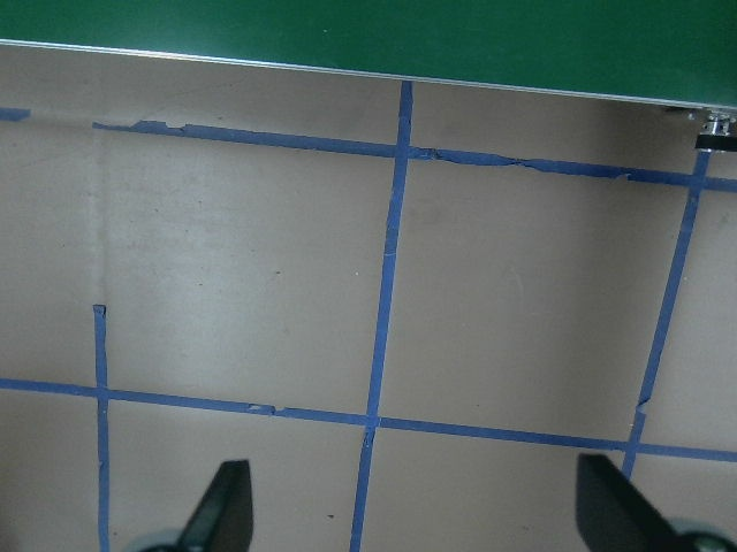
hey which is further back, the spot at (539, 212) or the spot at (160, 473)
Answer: The spot at (160, 473).
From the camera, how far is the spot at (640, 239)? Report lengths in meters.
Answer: Around 0.443 metres.
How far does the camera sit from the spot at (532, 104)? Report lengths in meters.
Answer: Around 0.420 metres.
